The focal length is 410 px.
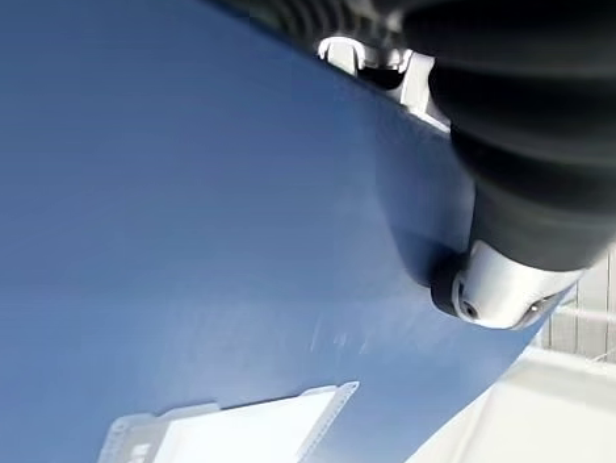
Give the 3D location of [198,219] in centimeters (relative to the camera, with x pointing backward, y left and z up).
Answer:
(-7.7, 2.0, 0.2)

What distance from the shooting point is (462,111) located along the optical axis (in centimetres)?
7.5

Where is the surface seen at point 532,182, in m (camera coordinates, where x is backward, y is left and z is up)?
(-0.075, -0.042, 0.009)

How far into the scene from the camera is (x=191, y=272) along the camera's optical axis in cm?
8.1

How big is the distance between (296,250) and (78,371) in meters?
0.048

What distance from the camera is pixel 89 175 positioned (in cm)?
6.6

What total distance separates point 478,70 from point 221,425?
0.103 meters

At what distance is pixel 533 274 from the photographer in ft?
0.324

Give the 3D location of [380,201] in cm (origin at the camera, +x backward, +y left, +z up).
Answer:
(-10.0, -1.8, 0.7)

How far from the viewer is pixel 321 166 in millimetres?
84

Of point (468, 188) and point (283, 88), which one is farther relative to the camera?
point (468, 188)

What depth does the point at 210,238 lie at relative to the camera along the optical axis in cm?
8.0

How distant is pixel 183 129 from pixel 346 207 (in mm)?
40

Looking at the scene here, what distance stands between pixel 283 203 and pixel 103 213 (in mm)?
32

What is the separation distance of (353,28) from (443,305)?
0.281ft

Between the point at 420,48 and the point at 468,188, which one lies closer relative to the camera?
the point at 420,48

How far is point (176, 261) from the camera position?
79 mm

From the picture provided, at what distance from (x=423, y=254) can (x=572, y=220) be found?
0.155ft

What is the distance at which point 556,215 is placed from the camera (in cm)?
8.0

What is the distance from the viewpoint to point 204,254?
3.19 inches

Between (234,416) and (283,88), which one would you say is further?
(234,416)
